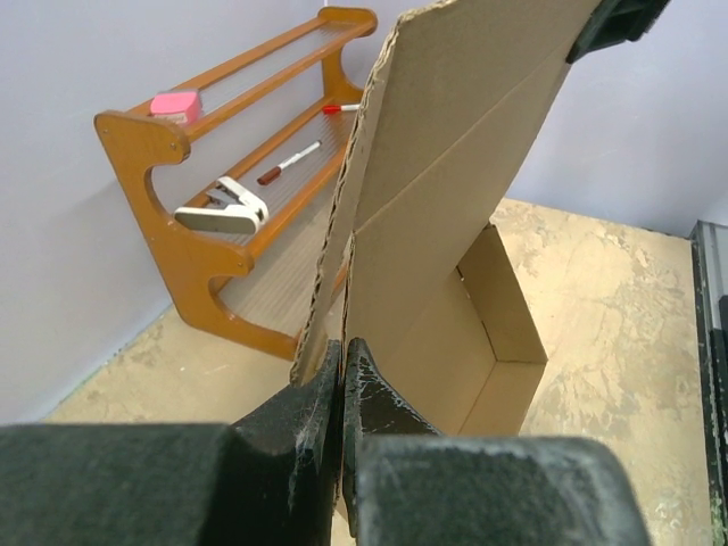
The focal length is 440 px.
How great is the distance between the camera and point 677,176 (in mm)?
750

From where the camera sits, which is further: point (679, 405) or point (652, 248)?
point (652, 248)

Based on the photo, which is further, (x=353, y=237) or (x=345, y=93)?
(x=345, y=93)

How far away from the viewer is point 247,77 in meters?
0.56

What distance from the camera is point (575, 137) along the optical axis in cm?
78.0

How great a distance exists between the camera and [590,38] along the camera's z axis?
0.914ft

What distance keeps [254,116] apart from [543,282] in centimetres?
51.8

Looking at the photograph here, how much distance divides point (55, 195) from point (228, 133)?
246 millimetres

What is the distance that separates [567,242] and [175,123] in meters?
0.63

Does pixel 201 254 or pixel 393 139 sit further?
pixel 201 254

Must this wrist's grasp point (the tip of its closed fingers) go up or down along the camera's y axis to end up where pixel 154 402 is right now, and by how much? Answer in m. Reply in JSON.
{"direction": "down", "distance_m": 0.129}

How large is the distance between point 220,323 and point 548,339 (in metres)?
0.44

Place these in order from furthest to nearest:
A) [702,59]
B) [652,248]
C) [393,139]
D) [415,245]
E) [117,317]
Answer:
[652,248] → [702,59] → [117,317] → [415,245] → [393,139]

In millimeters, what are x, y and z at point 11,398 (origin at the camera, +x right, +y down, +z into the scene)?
(-408, 139, 498)

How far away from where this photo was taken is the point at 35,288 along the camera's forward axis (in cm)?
49.1

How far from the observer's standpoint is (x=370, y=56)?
0.85 m

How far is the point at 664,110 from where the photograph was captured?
2.291 ft

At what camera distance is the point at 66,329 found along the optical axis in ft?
1.76

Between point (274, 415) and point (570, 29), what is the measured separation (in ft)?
0.86

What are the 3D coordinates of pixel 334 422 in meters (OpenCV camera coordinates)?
(-0.006, 0.027, 0.081)

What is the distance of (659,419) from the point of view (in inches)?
20.12

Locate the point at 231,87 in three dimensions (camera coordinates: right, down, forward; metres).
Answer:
(-0.168, -0.230, 0.533)

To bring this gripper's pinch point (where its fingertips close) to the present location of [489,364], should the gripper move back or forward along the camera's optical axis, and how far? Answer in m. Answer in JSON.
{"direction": "forward", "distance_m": 0.350}

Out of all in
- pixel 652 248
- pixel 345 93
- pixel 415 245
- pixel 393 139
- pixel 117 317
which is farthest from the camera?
pixel 345 93

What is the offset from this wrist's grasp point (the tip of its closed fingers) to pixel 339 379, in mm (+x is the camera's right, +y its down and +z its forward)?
(1, 0, -39)

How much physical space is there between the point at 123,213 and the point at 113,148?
0.14 m

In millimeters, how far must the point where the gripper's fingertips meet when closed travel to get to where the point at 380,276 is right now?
30
